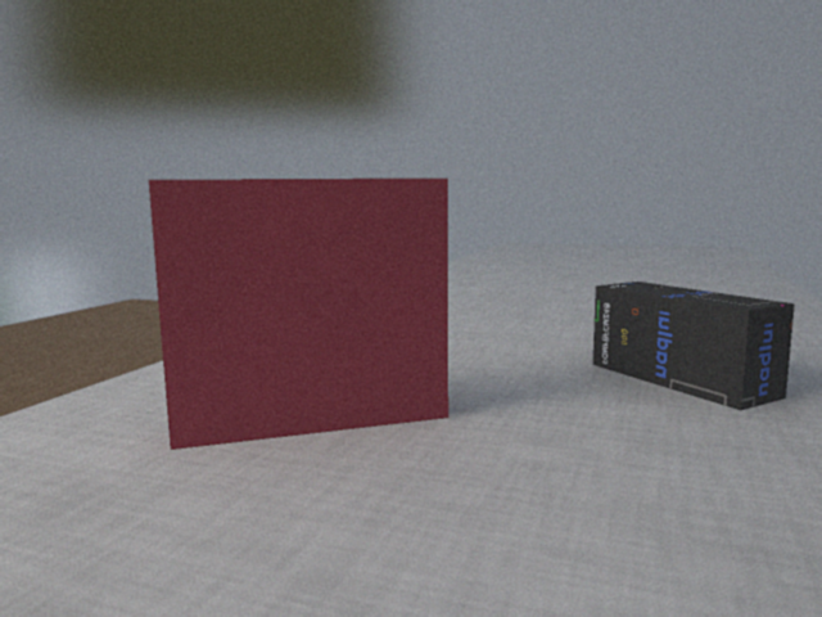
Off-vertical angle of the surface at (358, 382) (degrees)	0
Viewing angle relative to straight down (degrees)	80
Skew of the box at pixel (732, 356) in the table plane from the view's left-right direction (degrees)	61
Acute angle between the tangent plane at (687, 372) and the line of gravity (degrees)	0
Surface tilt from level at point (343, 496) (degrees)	0
